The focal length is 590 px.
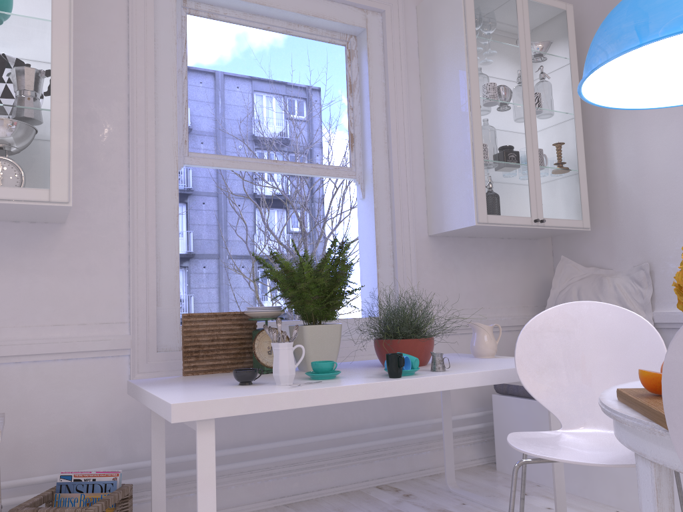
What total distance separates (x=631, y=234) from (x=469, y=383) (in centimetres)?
175

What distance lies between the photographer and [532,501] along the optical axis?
254 centimetres

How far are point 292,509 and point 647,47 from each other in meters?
2.19

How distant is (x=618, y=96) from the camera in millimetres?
1761

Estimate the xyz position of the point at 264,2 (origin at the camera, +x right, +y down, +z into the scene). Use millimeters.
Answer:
(-383, -1262, 2941)

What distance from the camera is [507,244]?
349 centimetres

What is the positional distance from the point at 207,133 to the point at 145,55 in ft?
1.45

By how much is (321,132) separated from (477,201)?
0.90m

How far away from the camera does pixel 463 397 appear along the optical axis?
10.6 feet

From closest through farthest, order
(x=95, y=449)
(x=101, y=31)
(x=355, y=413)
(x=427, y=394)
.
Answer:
(x=95, y=449) < (x=101, y=31) < (x=355, y=413) < (x=427, y=394)

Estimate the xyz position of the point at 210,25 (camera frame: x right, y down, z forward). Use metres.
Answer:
(-0.65, -1.14, 2.91)

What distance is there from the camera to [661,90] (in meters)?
1.77

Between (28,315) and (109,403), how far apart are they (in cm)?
47

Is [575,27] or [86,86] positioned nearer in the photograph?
[86,86]

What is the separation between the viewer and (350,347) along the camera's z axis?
9.61 feet

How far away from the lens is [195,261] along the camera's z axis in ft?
19.6

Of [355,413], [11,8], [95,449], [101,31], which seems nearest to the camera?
[11,8]

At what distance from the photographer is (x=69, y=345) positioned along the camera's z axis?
91.2 inches

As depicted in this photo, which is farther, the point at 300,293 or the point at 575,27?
the point at 575,27

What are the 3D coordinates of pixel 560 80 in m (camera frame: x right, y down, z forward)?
(1.21, -0.97, 3.27)

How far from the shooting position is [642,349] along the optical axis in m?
1.80

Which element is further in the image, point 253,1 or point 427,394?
point 427,394

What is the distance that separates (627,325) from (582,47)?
88.8 inches
